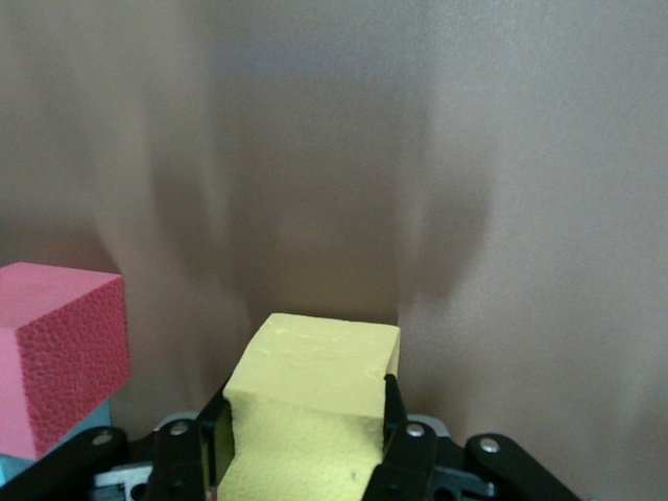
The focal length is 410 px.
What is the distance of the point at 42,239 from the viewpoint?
0.665ft

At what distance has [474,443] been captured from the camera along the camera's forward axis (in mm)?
111

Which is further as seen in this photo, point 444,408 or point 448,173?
point 444,408

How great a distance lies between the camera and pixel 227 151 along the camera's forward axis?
175mm

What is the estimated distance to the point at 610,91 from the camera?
0.146m

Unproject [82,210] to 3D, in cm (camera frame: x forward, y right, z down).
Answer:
(19.4, -12.3, -2.2)

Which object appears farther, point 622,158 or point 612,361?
point 612,361

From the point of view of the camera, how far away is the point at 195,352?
205 millimetres

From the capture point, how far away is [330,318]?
18.8 centimetres

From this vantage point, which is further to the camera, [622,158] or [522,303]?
[522,303]

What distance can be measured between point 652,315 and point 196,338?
8.06 inches

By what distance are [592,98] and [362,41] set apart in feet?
0.288

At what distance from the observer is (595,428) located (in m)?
0.181

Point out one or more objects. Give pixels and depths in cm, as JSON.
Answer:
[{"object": "yellow block", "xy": [309, 403], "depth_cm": 12.5}]

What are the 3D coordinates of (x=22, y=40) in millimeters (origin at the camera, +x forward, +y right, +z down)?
(176, -138, -94)

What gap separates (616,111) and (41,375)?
242mm

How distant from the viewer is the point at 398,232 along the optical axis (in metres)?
0.172

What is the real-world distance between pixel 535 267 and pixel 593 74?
75mm
